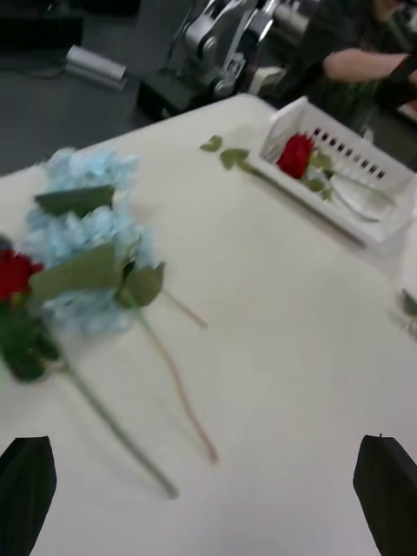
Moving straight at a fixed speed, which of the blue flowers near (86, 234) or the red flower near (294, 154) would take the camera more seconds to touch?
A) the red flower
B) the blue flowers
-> A)
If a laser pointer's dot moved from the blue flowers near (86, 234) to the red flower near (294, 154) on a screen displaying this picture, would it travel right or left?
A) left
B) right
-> B)
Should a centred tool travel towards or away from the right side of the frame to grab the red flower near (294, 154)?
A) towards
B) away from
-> A)
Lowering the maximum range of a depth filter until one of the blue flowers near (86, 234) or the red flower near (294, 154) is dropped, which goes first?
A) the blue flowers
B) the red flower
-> B)
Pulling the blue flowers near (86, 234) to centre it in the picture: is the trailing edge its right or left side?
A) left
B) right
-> A)
